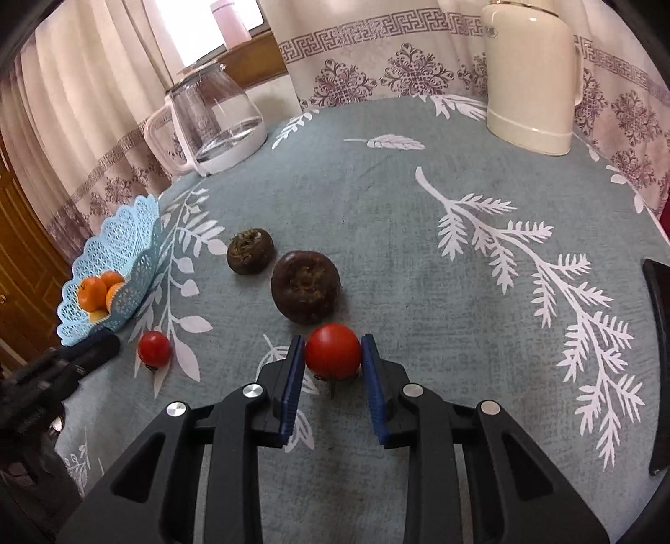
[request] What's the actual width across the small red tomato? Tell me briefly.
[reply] The small red tomato: about 2.7 centimetres.
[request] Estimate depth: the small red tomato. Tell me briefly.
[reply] The small red tomato sits about 11.2 centimetres away.
